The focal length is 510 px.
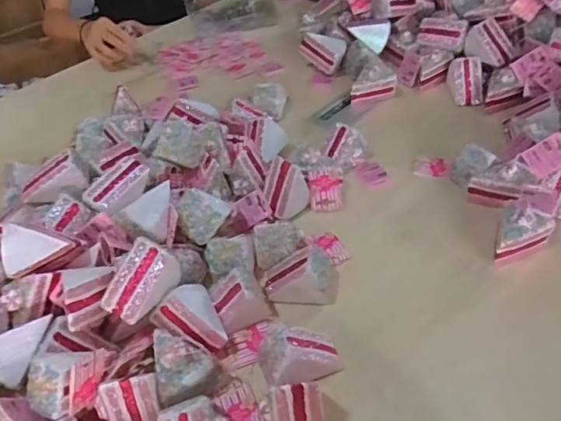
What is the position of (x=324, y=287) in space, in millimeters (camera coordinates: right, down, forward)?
(55, 96, 637)

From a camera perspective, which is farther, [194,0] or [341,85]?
[194,0]

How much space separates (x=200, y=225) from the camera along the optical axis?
2.270 ft

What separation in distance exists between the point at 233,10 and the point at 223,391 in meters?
1.145

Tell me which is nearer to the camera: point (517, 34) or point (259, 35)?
point (517, 34)

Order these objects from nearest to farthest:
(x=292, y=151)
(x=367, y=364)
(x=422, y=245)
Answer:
1. (x=367, y=364)
2. (x=422, y=245)
3. (x=292, y=151)

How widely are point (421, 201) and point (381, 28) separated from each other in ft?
1.704

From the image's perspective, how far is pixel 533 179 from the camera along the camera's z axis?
2.563 ft

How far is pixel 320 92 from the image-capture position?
1108 millimetres

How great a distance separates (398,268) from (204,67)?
74.7 cm

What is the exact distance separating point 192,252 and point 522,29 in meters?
0.894

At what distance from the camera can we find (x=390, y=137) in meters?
0.999

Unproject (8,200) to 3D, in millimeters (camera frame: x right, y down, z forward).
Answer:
(-420, -15, 783)

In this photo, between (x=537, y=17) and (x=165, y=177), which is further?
(x=537, y=17)

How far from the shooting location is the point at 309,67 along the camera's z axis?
3.858 feet

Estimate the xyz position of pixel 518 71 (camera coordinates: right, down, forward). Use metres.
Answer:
(0.478, -0.280, 1.016)

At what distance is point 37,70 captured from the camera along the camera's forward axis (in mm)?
1847

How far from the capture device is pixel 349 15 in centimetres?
124.1

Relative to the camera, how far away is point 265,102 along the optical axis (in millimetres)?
1003

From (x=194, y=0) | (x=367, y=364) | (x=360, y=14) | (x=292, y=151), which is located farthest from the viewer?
(x=194, y=0)

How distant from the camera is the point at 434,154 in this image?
0.955 metres

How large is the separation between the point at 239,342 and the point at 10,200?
43.3cm

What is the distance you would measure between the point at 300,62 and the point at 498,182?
591 millimetres
